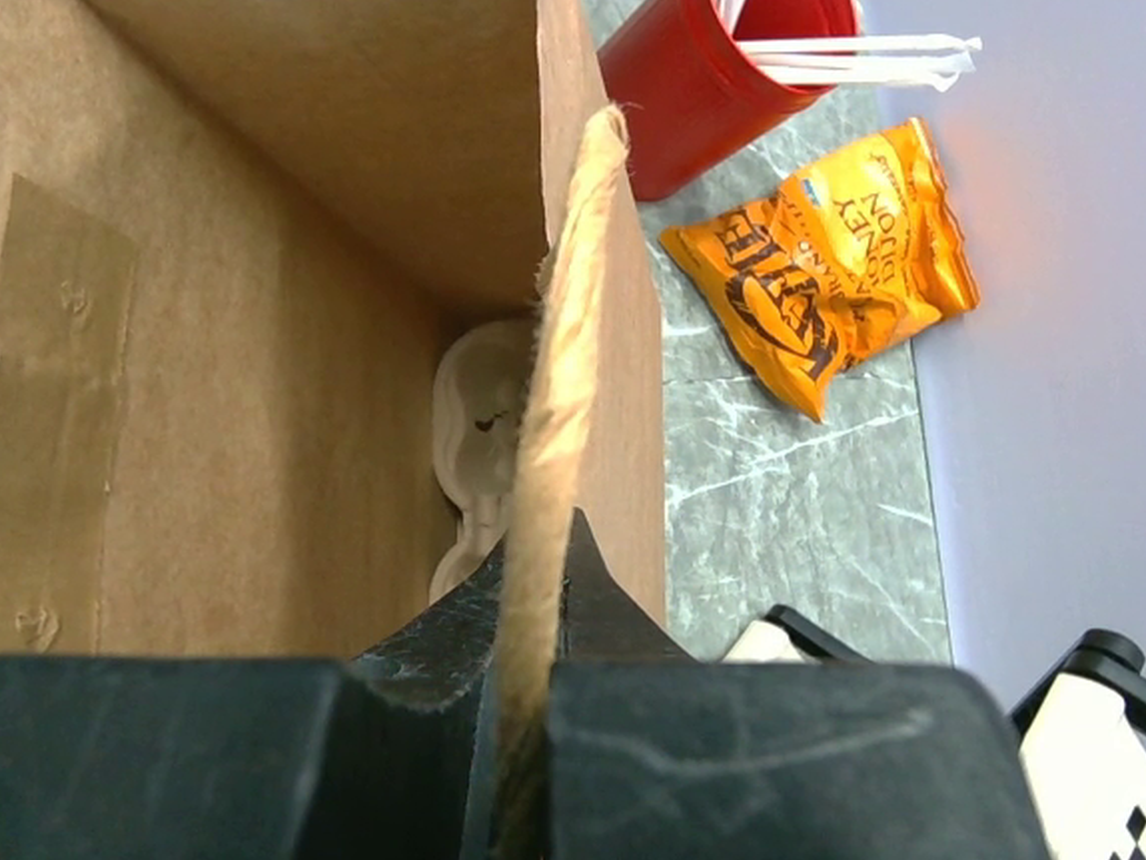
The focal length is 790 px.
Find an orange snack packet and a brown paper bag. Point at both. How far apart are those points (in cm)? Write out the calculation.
Orange snack packet: pixel (819, 274), depth ~ 53.7 cm
Brown paper bag: pixel (266, 172), depth ~ 26.1 cm
Gap across the image ~ 27.0 cm
Depth gap = 53.7 - 26.1 = 27.6 cm
Straight-line distance = sqrt(gap across the image**2 + depth gap**2) = sqrt(27.0**2 + 27.6**2) = 38.6 cm
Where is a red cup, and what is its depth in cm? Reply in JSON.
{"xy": [695, 102], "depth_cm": 43.1}
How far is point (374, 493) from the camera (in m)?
0.34
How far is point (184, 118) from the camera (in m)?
0.22
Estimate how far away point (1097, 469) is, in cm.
54.5
